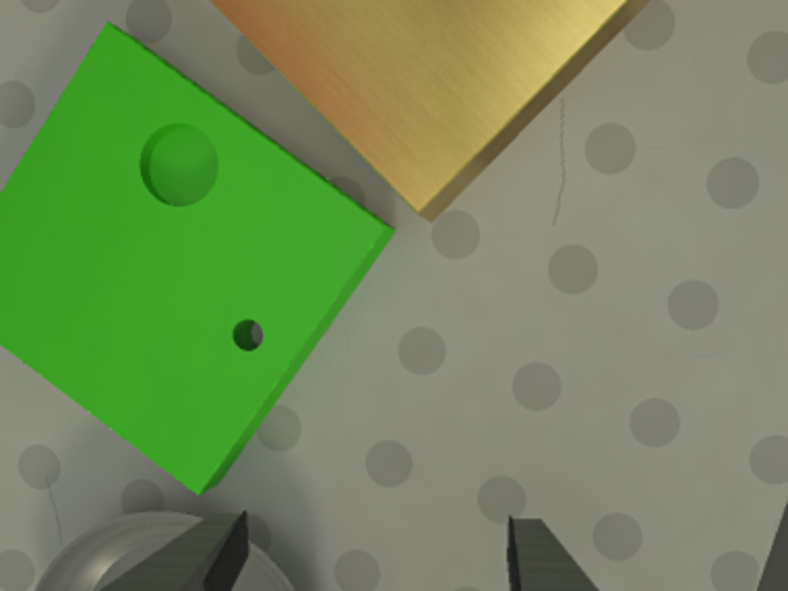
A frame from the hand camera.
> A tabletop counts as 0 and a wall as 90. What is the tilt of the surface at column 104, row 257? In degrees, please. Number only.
0
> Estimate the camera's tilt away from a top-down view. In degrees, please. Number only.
12
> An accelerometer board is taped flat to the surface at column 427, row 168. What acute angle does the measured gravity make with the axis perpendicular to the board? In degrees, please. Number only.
0
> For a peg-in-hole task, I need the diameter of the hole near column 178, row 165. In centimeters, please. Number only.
2.2
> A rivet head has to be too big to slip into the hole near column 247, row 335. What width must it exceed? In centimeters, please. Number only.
0.9
